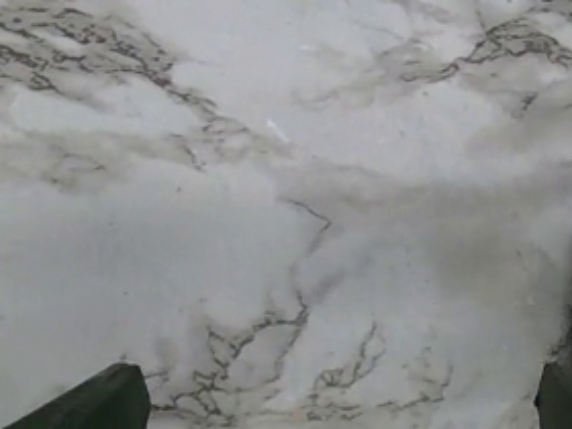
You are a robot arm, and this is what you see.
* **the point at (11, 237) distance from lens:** 213 millimetres
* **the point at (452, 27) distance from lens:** 257 millimetres
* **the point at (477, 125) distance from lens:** 260 millimetres
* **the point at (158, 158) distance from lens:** 225 millimetres
